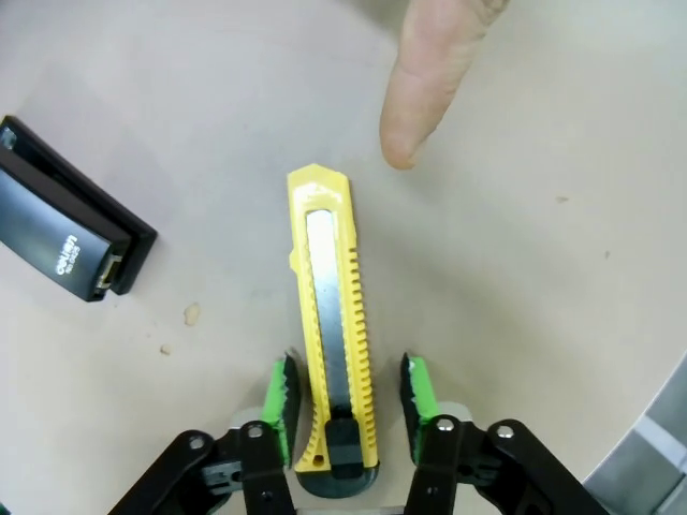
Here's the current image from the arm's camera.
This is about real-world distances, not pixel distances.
The point at (263,26) lies at a distance from the point at (31,452) of about 11.3 inches.
The point at (311,149) lies at a distance from the point at (160,432) of about 6.0 inches.
Of the two, the point at (263,26) and the point at (160,432), the farther is the point at (160,432).
